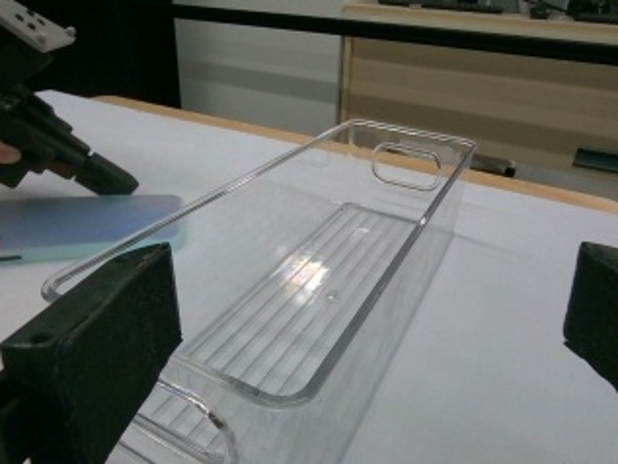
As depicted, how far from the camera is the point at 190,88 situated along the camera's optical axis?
184.0 centimetres

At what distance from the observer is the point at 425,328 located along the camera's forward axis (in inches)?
9.07

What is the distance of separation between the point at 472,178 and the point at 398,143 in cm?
21.4

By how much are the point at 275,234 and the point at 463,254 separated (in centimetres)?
13.5

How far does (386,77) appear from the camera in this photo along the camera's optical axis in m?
1.435

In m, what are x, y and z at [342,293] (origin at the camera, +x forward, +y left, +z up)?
(0.255, -0.020, -0.037)

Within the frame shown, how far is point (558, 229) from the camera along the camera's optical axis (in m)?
0.335

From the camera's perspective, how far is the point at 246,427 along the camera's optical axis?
113 millimetres

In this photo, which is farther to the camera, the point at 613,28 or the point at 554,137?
the point at 554,137

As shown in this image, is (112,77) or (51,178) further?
(112,77)

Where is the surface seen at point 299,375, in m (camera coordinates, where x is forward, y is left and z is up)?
(0.199, 0.004, -0.067)

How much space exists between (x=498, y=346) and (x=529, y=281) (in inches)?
2.94

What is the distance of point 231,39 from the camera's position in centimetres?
164.2

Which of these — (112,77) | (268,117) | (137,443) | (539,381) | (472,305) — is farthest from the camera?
(268,117)

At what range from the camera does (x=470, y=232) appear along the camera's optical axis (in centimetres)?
32.7

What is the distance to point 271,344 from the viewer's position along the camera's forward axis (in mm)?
218

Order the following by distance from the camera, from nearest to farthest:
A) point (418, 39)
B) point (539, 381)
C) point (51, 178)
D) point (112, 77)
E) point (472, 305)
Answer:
point (539, 381)
point (472, 305)
point (51, 178)
point (418, 39)
point (112, 77)

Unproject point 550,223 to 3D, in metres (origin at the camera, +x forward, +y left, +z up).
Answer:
(0.344, -0.204, 0.007)

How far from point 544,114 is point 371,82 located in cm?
57.3

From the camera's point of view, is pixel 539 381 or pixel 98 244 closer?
pixel 539 381

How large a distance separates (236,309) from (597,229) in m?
0.301

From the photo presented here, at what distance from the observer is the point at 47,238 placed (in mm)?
292

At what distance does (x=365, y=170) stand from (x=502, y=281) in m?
0.132
